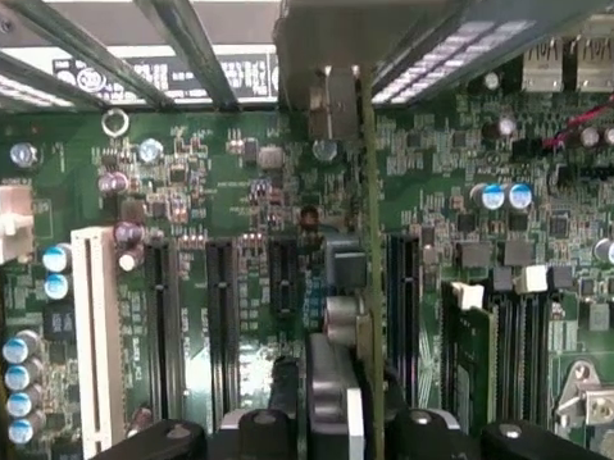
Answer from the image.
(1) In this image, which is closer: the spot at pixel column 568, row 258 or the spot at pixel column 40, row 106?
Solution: spot at pixel column 40, row 106
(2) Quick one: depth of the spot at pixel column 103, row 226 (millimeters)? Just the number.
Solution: 169
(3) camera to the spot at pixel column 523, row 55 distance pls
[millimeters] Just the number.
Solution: 157
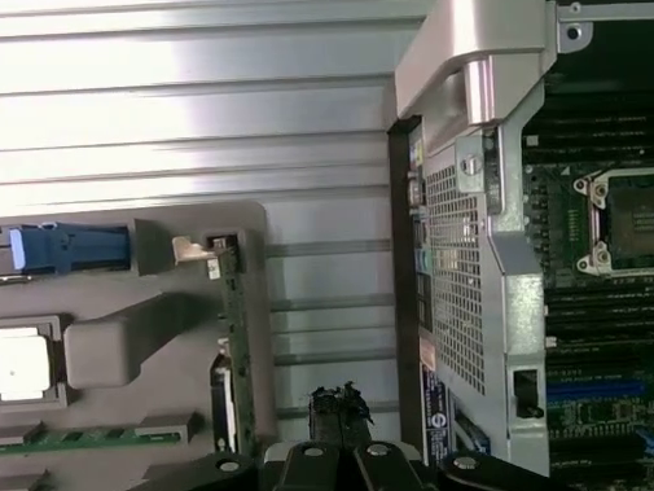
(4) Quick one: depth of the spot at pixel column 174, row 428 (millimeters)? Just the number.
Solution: 338
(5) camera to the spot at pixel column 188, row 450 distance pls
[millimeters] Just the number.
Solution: 360
